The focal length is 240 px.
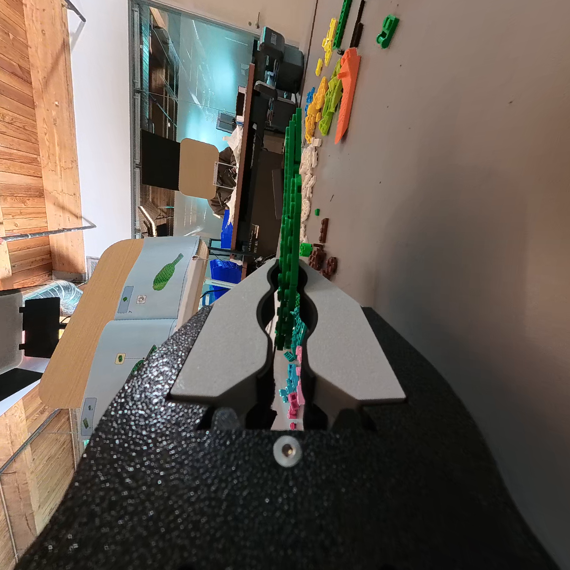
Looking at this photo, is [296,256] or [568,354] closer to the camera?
[568,354]

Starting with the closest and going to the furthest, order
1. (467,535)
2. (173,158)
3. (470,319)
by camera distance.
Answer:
(467,535) → (470,319) → (173,158)

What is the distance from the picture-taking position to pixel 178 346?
0.078 metres

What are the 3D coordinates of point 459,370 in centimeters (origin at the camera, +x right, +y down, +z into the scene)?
(6.2, 3.0, 8.5)

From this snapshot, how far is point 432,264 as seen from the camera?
102mm

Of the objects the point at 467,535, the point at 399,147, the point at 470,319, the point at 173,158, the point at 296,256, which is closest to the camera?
the point at 467,535

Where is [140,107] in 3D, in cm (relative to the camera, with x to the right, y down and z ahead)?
(-198.4, -244.5, 328.5)

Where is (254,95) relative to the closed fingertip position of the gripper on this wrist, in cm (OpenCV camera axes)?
(-19.7, -121.0, 139.4)

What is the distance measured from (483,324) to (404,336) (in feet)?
0.123

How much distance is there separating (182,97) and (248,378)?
4.444 metres

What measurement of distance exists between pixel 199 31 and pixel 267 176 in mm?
4136

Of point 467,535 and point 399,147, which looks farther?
point 399,147

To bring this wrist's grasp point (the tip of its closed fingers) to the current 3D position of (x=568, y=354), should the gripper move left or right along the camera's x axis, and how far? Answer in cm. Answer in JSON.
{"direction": "right", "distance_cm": 6.9}

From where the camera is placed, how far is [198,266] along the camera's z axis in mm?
478

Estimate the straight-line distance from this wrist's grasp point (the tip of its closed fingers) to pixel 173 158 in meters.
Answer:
1.703

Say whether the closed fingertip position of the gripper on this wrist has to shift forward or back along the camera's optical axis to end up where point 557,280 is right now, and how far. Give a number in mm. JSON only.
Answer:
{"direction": "back", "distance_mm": 90}

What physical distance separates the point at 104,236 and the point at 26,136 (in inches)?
52.38

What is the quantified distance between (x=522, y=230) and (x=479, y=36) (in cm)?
8.3

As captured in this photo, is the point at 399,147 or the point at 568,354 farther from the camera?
the point at 399,147

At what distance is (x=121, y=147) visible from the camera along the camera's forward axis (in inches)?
129.41

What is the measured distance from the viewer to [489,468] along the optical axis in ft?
0.166

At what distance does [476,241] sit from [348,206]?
122 millimetres

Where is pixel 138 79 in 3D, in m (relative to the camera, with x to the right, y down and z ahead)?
(-1.937, -2.720, 3.168)

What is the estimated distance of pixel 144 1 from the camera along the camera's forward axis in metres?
2.888

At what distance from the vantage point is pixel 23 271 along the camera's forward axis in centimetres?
304.4

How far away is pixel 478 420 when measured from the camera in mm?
77

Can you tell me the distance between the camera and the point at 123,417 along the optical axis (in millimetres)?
59
